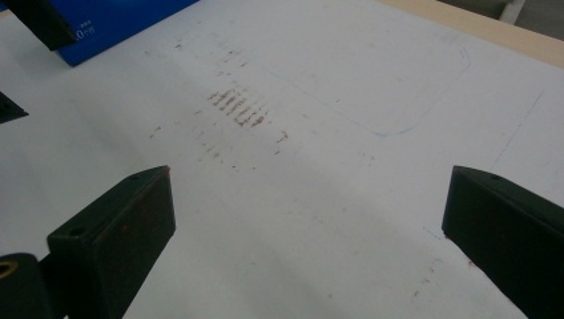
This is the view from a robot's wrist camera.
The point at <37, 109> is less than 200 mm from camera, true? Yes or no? no
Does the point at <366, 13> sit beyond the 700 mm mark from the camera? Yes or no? no
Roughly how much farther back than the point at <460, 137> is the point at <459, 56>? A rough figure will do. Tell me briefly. 65 mm, approximately.
